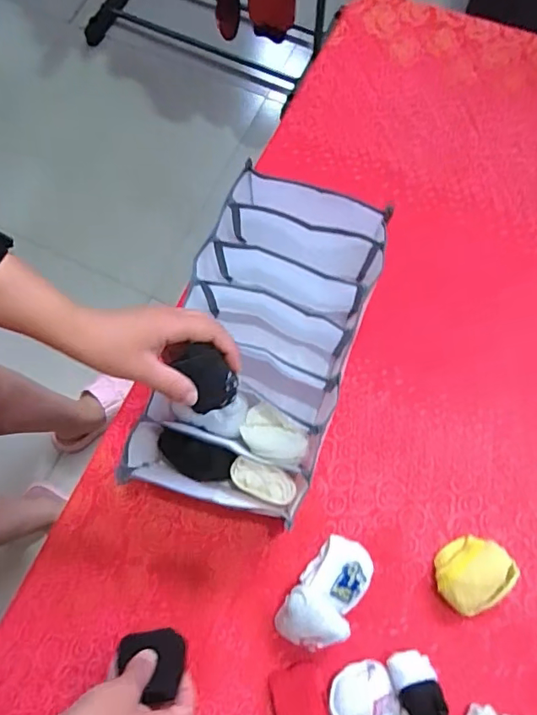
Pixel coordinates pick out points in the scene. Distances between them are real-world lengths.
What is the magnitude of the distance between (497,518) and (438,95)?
561 millimetres

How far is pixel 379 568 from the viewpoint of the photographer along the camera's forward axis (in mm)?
565

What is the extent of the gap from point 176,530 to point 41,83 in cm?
135.0

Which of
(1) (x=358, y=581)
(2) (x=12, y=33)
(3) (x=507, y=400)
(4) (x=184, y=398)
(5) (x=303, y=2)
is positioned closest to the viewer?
(4) (x=184, y=398)

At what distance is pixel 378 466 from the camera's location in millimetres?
588

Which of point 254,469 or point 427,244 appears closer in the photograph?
point 254,469

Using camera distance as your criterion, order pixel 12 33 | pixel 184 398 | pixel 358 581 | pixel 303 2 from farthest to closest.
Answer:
1. pixel 12 33
2. pixel 303 2
3. pixel 358 581
4. pixel 184 398

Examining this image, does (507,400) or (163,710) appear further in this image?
(507,400)

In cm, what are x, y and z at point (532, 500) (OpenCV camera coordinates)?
(30.1, 16.3, 57.6)

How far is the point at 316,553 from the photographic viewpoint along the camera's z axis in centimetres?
56.6

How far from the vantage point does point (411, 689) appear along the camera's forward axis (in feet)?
1.61

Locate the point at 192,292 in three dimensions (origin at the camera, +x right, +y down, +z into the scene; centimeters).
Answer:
(-8.1, -6.9, 52.5)

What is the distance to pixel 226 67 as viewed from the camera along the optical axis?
1.27 m

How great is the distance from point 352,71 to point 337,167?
153 millimetres

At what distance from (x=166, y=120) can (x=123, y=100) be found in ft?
0.52

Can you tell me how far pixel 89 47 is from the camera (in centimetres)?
131.7

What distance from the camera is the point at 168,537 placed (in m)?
0.56

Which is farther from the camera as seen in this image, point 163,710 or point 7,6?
point 7,6

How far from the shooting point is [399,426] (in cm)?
59.9

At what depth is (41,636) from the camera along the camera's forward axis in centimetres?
53.8

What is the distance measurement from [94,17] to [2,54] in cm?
28.6

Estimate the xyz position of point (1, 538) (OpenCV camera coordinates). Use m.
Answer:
(-0.442, 0.299, 0.816)

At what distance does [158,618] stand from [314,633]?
0.17 metres
